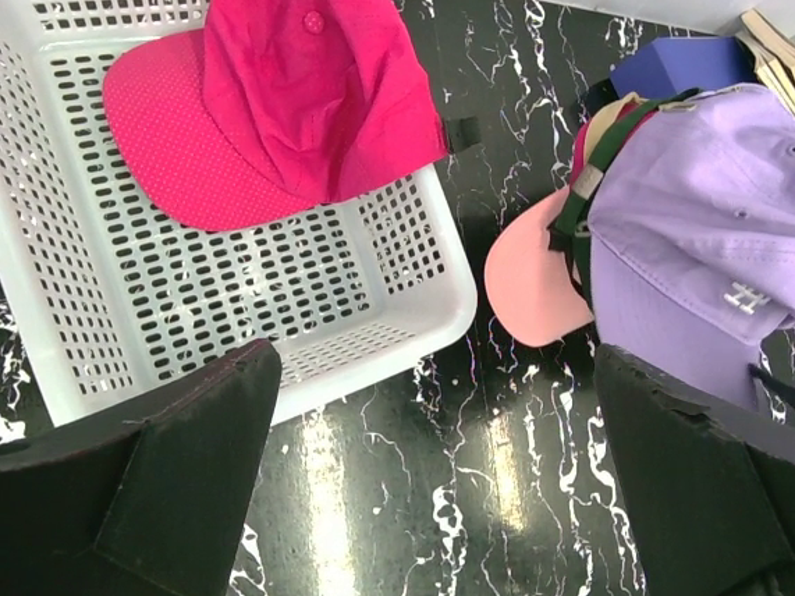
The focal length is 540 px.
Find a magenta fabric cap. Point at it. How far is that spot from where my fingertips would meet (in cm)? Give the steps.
Where the fingertips would meet: pixel (439, 354), depth ≈ 14.9 cm
Magenta fabric cap: pixel (277, 82), depth ≈ 42.0 cm
Ahead = object depth - fingertip depth = 42.0 - 14.9 = 27.1 cm
Right of the fingertips ≈ -12.9 cm
Down from the fingertips ≈ -17.5 cm
Total distance = √(ahead² + right² + down²) = √(27.1² + (-12.9)² + (-17.5)²) = 34.7 cm
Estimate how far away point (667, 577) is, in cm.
10.2
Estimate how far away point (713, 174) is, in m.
0.314
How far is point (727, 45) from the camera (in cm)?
69.3
